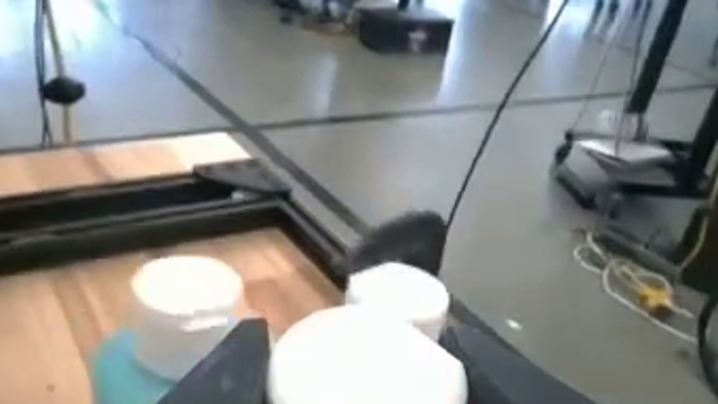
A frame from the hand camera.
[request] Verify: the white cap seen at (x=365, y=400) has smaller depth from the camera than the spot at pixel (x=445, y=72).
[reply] yes
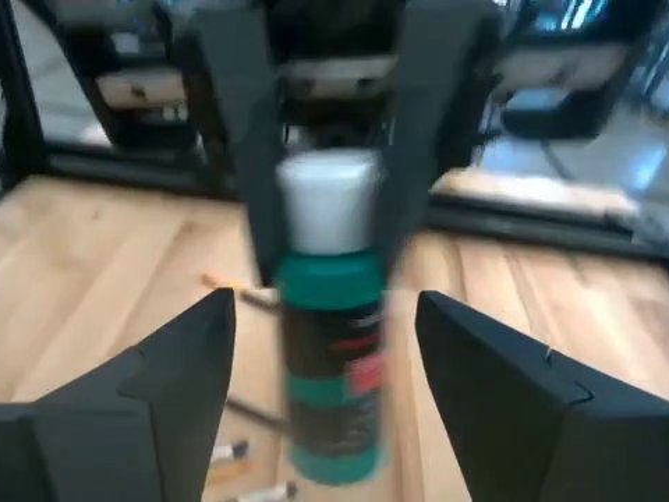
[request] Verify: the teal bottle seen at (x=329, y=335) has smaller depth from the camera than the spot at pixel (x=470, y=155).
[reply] yes
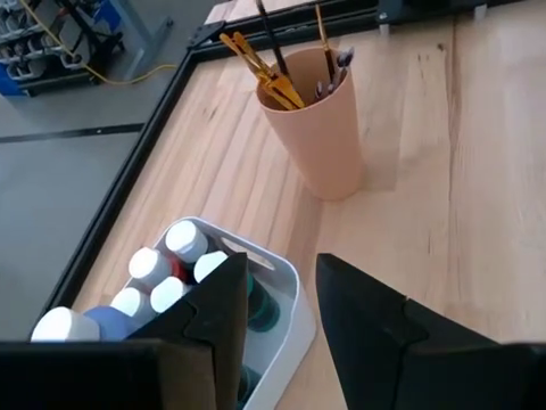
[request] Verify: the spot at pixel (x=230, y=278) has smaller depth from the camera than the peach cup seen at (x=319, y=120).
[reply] yes
